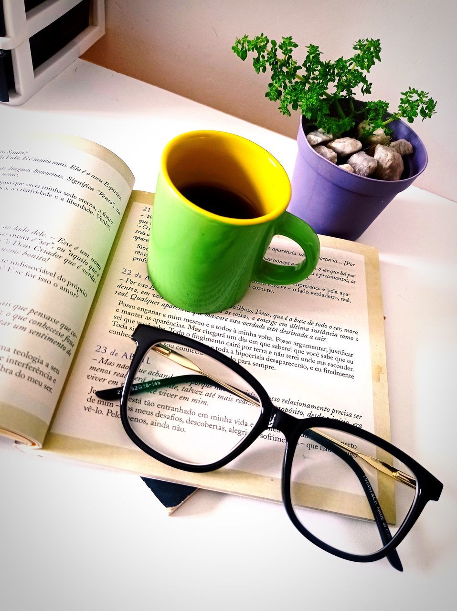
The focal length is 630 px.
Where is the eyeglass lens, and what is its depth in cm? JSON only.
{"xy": [190, 405], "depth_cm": 27.1}
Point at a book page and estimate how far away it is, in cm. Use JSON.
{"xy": [256, 333], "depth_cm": 29.8}
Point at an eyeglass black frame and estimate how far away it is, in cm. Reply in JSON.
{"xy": [291, 441], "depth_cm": 26.1}
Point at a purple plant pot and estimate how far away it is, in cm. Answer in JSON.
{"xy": [345, 189], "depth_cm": 30.9}
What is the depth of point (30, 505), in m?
0.24
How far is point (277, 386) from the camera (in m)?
0.28
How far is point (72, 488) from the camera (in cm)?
25.1
